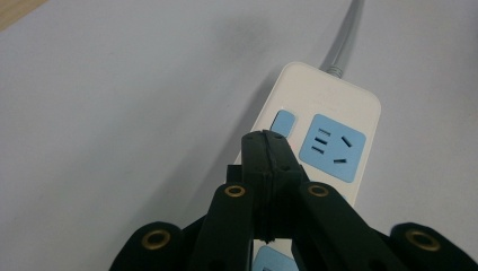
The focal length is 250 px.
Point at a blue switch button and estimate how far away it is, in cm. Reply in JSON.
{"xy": [284, 121], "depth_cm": 15.3}
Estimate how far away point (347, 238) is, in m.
0.053
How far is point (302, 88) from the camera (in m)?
0.162
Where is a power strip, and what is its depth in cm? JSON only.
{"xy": [320, 111], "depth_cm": 15.6}
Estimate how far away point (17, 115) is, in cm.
17.3
